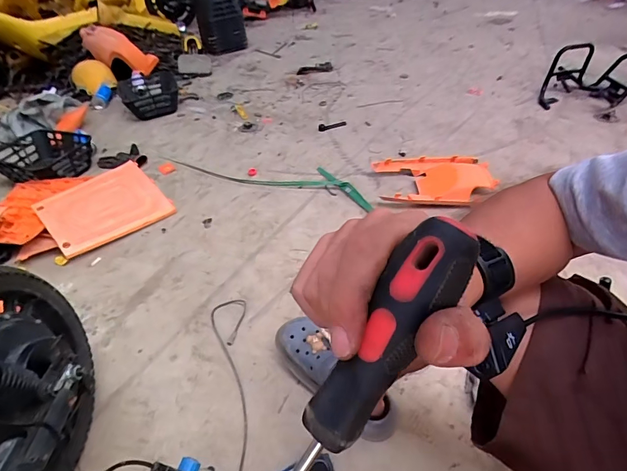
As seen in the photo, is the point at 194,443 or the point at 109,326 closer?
the point at 194,443

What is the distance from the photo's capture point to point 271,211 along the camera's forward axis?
1.196 meters

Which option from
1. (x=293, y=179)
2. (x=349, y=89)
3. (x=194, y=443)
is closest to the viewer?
(x=194, y=443)

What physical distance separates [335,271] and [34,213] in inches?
50.73

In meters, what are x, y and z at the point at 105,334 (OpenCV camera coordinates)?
(-0.494, 0.235, 0.890)

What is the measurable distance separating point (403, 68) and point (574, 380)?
2.439 metres

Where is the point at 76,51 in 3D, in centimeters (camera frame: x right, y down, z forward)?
(-139.1, -108.3, 220.7)

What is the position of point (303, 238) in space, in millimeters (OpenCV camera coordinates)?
(-30, 7, 1104)

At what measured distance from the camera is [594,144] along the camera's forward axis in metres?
1.379

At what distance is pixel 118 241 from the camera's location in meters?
1.127

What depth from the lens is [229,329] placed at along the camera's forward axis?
0.869 metres

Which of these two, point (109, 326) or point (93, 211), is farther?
point (93, 211)

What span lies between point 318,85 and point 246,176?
1.005m

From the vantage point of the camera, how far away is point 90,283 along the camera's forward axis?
40.08 inches

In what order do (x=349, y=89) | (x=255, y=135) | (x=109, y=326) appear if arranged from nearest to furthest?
1. (x=109, y=326)
2. (x=255, y=135)
3. (x=349, y=89)

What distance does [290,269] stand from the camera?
100.3 centimetres

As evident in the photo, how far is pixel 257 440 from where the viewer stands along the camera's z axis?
687 millimetres

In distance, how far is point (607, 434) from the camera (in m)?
0.318

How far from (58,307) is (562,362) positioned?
0.790 metres

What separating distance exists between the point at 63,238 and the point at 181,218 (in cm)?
32.8

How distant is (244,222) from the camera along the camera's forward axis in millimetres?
1164

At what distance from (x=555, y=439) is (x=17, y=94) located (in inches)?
108.30

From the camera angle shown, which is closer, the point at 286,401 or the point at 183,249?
the point at 286,401
